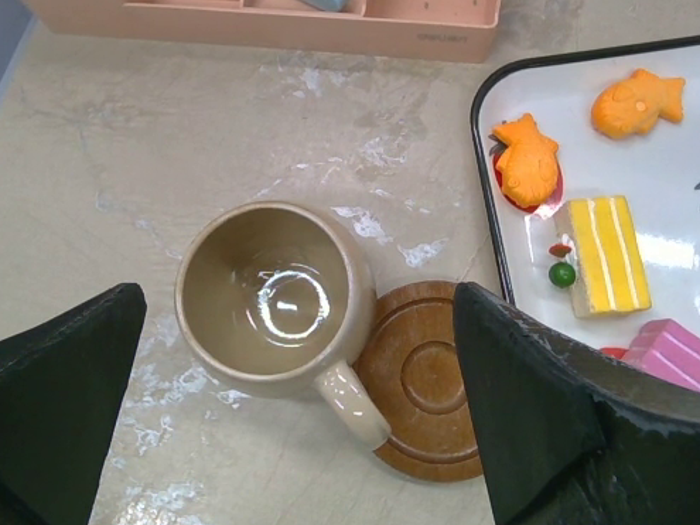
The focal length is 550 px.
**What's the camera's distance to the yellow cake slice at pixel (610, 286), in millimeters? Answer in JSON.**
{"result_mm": 295}

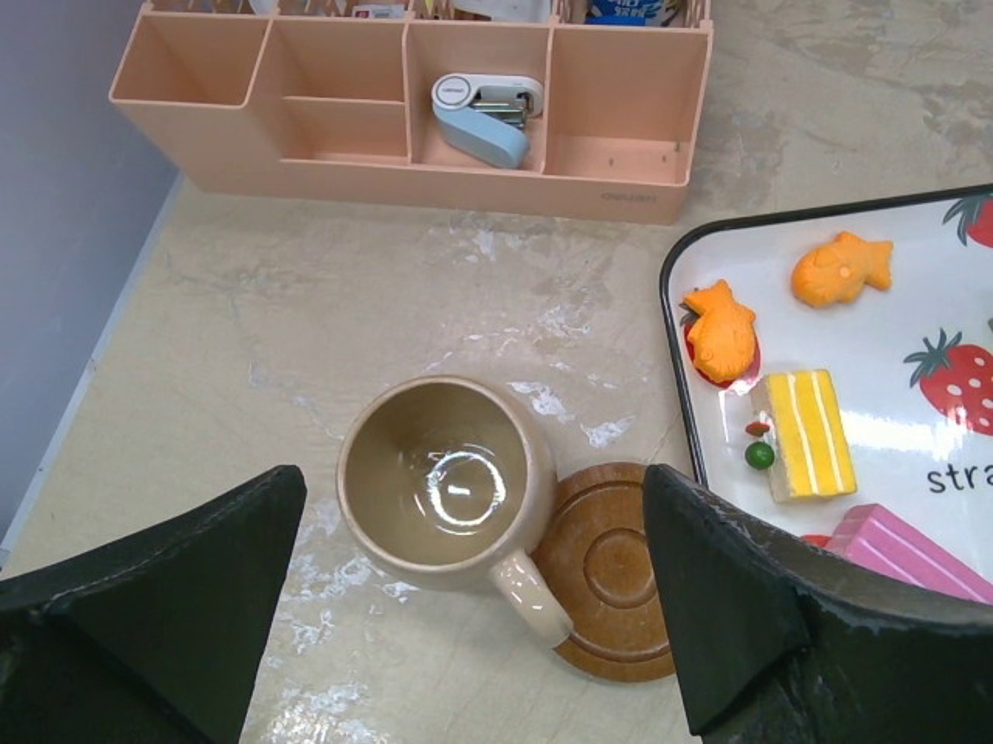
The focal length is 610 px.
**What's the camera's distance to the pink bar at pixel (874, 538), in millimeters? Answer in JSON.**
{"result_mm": 284}

